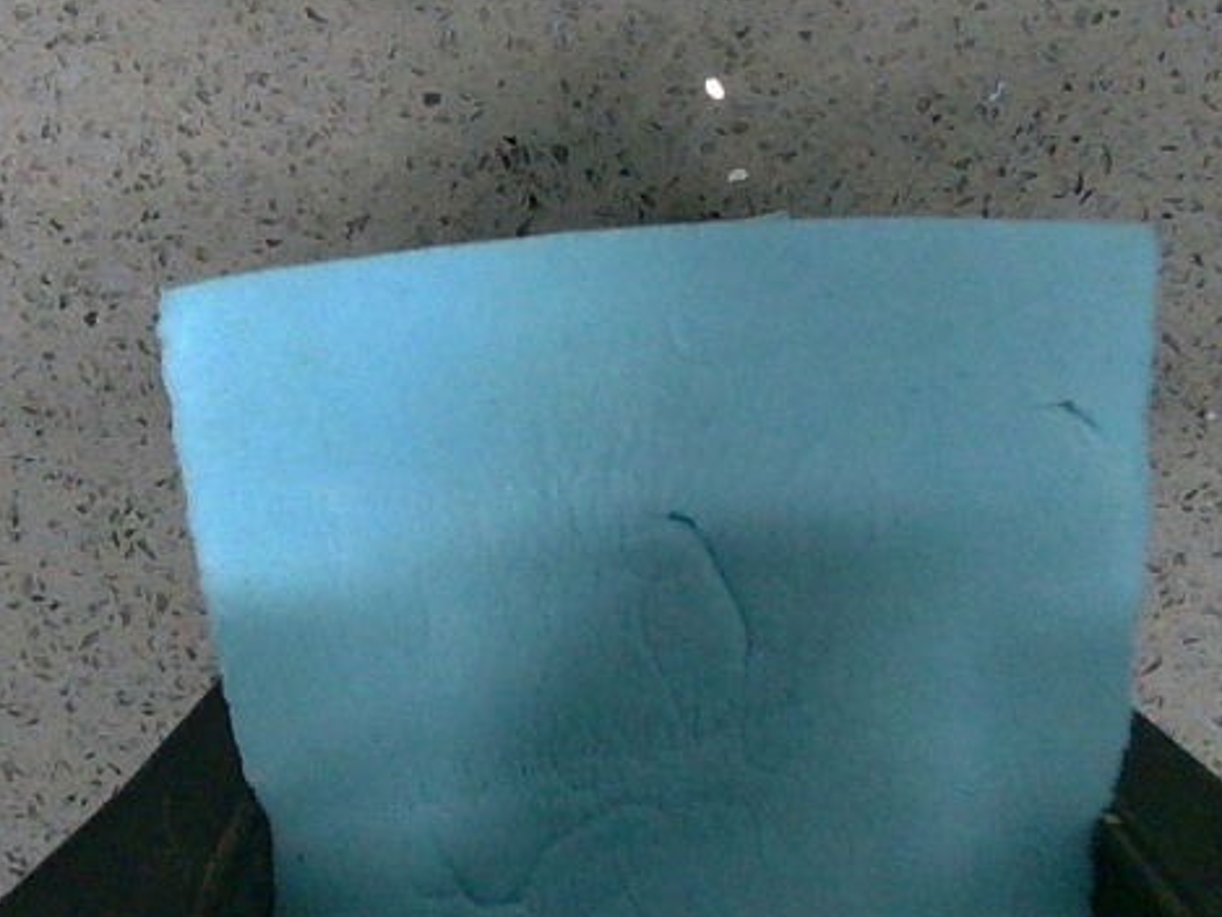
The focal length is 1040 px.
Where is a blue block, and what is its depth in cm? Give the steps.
Position in the image: (673, 579)
Edges: (212, 604), (1137, 604)
Size in pixels = 1137 - 212 = 925 px
Real size ≈ 6.0 cm
Distance from the camera = focal length × real size / size in pixels = 1040 × 6.0 / 925 = 6.7 cm
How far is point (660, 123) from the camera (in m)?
0.179
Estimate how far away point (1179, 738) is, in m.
0.181
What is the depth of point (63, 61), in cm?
18.0
